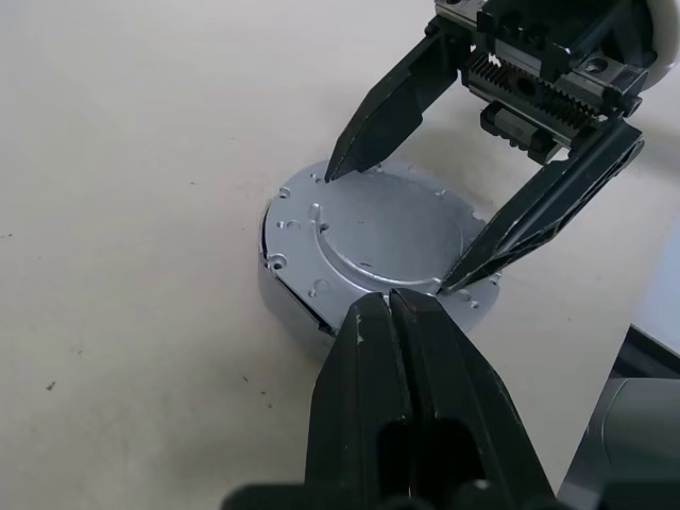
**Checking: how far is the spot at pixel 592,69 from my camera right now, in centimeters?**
About 12 cm from the camera.

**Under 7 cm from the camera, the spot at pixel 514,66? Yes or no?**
No

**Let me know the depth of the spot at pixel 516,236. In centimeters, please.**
12 cm or so.

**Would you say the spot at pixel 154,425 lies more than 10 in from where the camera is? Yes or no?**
No

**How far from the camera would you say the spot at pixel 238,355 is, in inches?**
It's roughly 6 in from the lens.

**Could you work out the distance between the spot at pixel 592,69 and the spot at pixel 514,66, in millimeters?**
24 mm or so.

